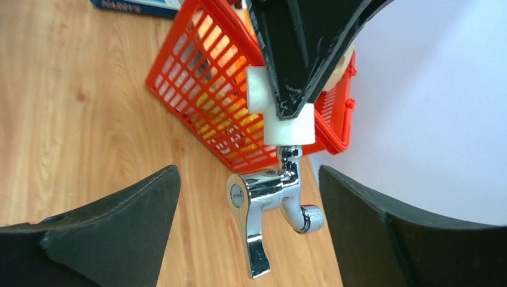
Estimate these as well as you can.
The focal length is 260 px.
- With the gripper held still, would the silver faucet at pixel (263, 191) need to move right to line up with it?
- no
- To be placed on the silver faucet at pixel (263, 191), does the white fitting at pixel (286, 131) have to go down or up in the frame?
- down
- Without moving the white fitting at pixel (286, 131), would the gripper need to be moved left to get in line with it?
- no
